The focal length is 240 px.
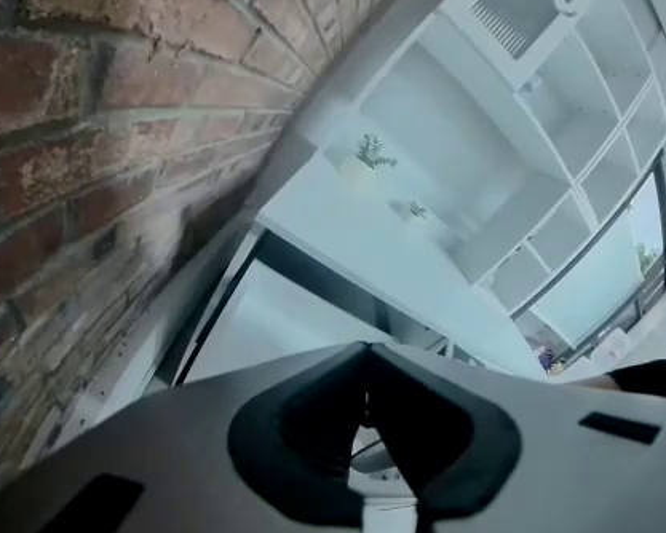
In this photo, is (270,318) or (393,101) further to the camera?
(393,101)

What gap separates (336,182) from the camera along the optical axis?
0.619 meters

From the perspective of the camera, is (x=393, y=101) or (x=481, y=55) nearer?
(x=481, y=55)

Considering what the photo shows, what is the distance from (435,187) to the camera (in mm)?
882

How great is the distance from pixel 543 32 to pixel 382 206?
72.0cm

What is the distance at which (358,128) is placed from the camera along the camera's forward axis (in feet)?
2.521

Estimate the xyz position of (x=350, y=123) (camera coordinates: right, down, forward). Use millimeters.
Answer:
(54, -506, 761)

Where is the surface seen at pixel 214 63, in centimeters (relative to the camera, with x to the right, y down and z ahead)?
(-12.5, -19.5, 17.9)

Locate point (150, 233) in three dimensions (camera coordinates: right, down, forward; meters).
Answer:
(-0.271, -0.040, 0.318)

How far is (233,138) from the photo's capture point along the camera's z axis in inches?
15.02

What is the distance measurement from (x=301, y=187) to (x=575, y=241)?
1.050 m

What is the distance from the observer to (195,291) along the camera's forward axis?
70.7 cm

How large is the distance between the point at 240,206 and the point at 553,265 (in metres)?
1.266

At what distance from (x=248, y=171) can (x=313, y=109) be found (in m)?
0.361

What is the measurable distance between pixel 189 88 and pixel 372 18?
0.702m

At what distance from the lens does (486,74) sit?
1.464 feet

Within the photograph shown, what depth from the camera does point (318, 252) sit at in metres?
0.329

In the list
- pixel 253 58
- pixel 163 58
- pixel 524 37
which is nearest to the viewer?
pixel 163 58

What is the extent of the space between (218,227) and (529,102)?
47.83 inches

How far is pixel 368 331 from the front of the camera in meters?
0.497

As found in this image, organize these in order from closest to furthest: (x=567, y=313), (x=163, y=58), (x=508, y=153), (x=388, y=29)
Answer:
(x=163, y=58) < (x=388, y=29) < (x=508, y=153) < (x=567, y=313)

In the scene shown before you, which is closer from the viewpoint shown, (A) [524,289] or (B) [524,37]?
(B) [524,37]

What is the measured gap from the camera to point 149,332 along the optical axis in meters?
0.482
